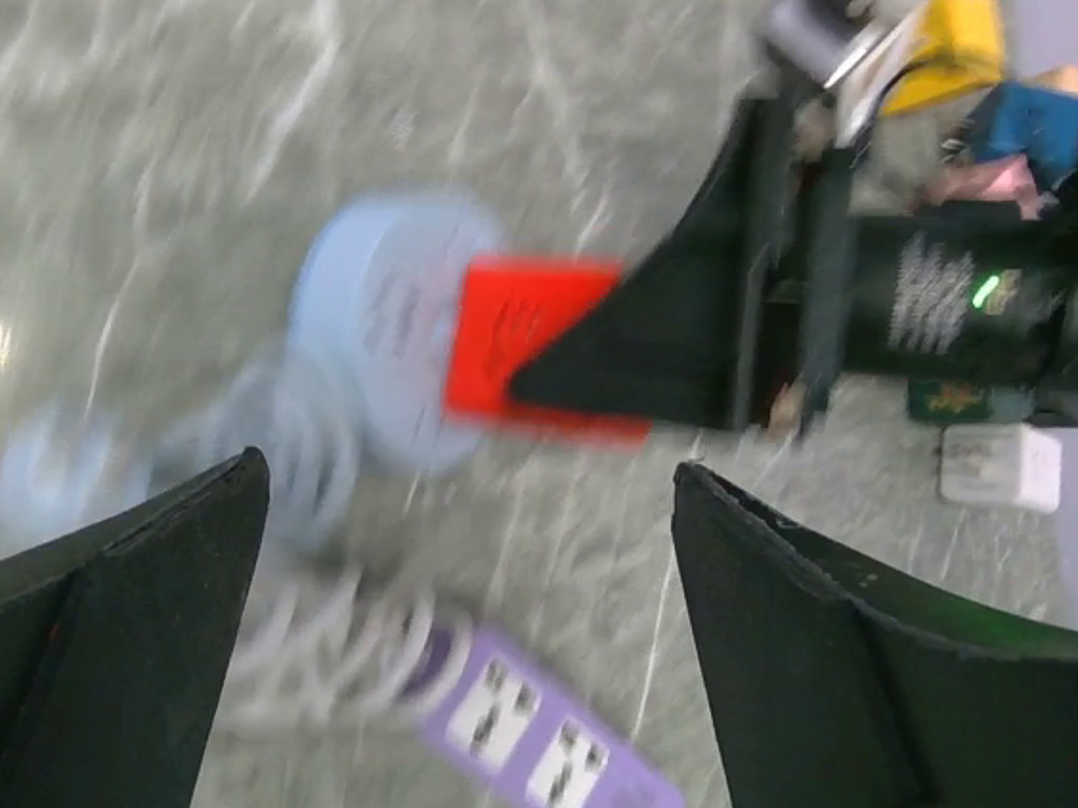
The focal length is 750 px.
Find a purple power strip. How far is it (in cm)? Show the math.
Pixel: (507, 726)
Opposite edges: (514, 805), (591, 715)
Apparent size = sqrt((591 - 514)^2 + (805 - 715)^2) = 118 px
True size ≈ 5.2 cm
Distance = focal length * true size / apparent size = 750 * 5.2 / 118 = 33.1 cm
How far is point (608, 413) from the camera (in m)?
0.23
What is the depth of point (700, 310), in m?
0.22
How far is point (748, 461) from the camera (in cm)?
43.7
